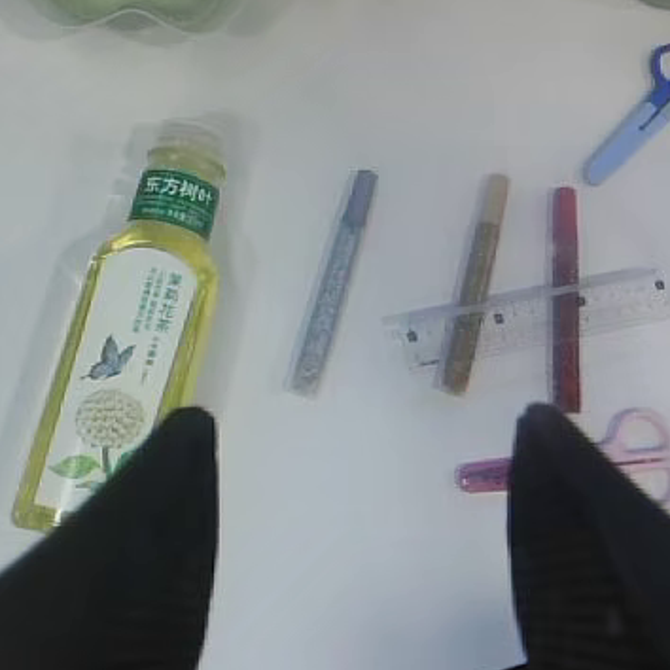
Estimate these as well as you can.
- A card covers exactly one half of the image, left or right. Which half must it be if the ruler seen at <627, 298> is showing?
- Left
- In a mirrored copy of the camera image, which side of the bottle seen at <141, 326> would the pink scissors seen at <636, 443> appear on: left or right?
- Left
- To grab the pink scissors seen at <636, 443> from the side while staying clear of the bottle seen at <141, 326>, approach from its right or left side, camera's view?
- Right
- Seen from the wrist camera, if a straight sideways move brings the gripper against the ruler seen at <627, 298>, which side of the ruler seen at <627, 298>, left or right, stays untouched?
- Right
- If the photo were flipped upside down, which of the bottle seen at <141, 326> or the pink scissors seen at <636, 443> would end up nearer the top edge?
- The pink scissors
